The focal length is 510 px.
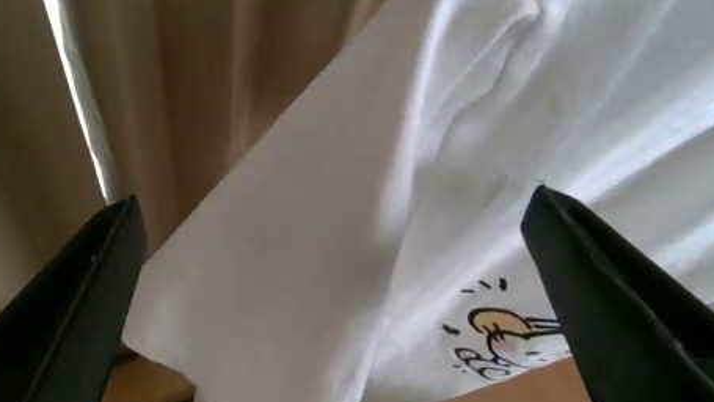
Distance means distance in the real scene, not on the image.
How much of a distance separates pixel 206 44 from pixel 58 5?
0.645 feet

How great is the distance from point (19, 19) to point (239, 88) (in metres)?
0.323

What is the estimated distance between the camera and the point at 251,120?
0.864 meters

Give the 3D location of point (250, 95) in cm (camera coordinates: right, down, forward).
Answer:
(-17.2, -16.8, 81.1)

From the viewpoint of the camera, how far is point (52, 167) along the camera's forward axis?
708 millimetres

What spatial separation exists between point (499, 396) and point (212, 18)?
44.91 inches

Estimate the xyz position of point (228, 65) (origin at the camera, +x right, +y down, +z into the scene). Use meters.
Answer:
(-0.188, -0.197, 0.738)

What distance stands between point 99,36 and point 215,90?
0.199 m

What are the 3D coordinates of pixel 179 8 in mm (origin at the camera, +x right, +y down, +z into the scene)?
(-221, -238, 626)

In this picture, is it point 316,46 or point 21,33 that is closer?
point 21,33

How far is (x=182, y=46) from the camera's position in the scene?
2.207 ft

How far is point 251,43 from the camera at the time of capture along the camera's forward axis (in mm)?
730

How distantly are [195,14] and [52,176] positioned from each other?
329mm

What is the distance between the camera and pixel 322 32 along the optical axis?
2.556 feet

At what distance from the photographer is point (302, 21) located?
0.742 metres

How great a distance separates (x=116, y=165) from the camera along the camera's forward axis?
0.783 metres

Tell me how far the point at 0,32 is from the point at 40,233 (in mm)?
412

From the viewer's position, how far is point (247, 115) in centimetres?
84.8

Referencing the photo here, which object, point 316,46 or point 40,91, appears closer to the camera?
point 40,91

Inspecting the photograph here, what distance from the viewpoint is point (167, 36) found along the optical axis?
65.1cm
